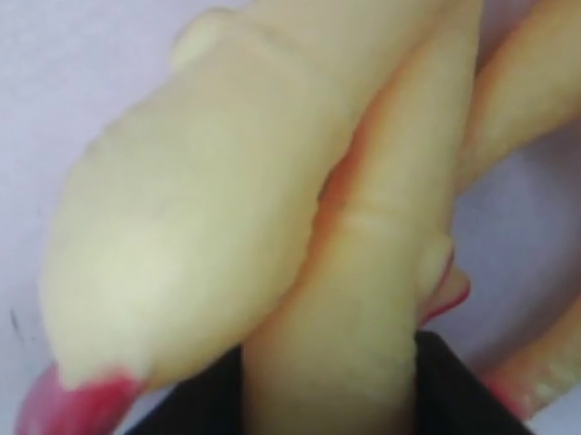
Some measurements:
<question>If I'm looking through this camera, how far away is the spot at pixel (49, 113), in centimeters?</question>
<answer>12.7</answer>
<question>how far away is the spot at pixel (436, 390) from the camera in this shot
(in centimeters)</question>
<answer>9.2</answer>
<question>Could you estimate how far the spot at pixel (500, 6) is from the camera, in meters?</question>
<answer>0.148</answer>
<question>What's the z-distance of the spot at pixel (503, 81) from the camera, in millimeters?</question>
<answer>131</answer>
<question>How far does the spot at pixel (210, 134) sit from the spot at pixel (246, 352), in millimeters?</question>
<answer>37</answer>
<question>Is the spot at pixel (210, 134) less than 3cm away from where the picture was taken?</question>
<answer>No</answer>
